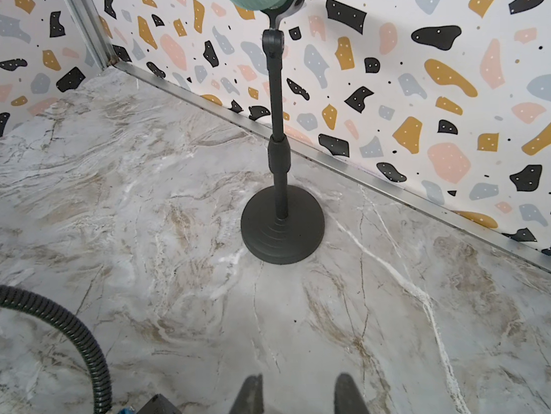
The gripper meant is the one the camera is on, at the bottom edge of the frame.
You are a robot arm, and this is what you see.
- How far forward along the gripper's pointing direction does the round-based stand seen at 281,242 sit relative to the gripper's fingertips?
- That'd be 30.4 centimeters.
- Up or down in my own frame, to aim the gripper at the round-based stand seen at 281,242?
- It's down.
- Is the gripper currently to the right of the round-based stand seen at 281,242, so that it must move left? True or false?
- True.
